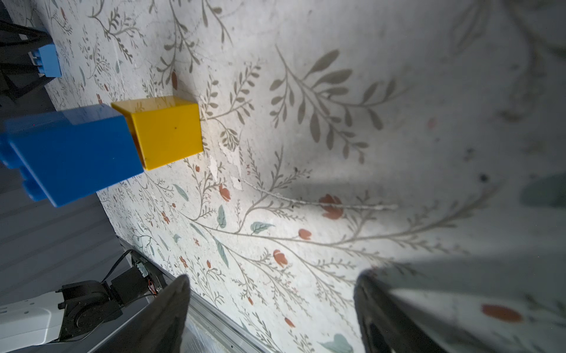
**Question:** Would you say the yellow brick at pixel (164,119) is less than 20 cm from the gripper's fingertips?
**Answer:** Yep

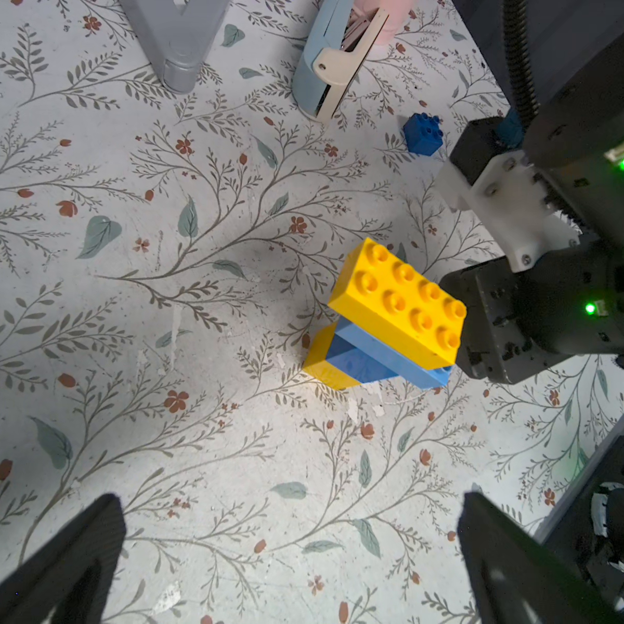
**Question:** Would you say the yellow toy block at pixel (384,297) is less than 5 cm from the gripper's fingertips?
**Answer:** Nope

